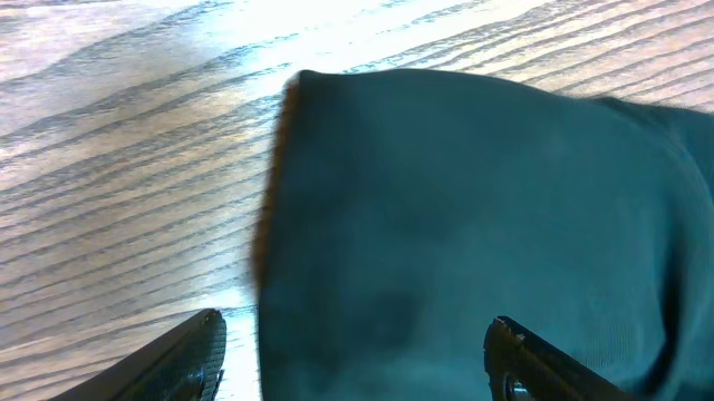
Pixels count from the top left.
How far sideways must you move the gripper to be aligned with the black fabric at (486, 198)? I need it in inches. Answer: Right 2.7 inches.
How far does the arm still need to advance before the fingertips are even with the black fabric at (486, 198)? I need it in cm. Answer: Approx. 10.2 centimetres.
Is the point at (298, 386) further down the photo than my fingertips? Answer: Yes.
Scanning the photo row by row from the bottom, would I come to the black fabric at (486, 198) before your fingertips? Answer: No.
